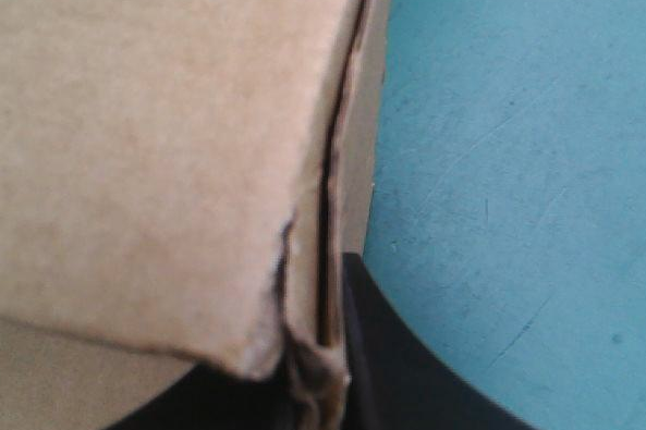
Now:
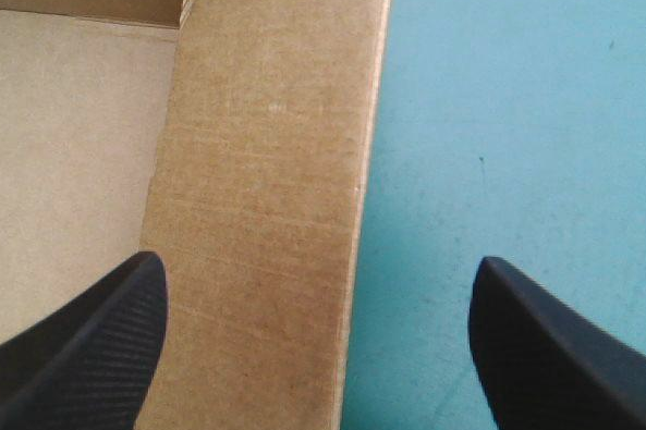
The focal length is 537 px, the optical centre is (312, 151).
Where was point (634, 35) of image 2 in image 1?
out of view
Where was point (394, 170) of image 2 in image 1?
[637, 6]
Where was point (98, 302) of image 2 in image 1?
on the gripper
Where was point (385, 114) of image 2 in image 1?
out of view
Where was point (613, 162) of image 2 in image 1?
out of view
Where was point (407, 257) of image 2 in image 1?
[639, 86]
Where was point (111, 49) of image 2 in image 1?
out of view
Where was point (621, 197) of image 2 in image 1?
out of view
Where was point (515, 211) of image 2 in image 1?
out of view
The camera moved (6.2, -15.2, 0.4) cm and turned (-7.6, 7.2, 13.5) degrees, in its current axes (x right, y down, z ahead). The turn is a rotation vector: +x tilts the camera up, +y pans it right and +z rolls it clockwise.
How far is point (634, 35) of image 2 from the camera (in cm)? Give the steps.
Same point in image 1: out of view, so can't triangulate
Estimated depth ≈ 27.3 cm
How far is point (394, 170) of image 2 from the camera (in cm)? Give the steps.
Same point in image 1: (637, 6)
Lens distortion: small
Corrected for the turn = (637, 6) rotated by (7.6, -7.2, -13.5) degrees = (516, -126)
Shift in y = -126 − 170 = -296 px
Pixels from centre = -126 − 151 = -277 px
Depth = (focal length × move down − pixels from centre × move ahead) / shift = (537 × (-15.2) − (-277) × 0.4) / (-296) = (-8162.4 − (-110.8)) / (-296) = -8051.6 / (-296) = 27.2 cm
